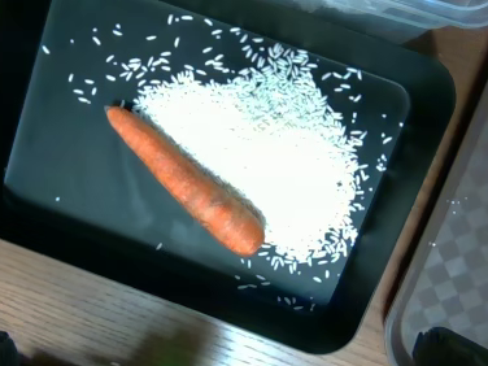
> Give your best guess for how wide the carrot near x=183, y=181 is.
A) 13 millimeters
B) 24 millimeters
B
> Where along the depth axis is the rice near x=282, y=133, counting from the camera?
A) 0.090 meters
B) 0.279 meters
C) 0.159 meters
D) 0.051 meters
B
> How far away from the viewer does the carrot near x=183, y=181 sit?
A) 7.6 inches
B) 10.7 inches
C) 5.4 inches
B
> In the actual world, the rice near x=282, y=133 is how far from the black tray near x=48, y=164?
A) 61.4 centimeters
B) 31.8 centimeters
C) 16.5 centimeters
C
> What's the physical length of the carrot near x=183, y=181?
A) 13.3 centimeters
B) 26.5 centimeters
A
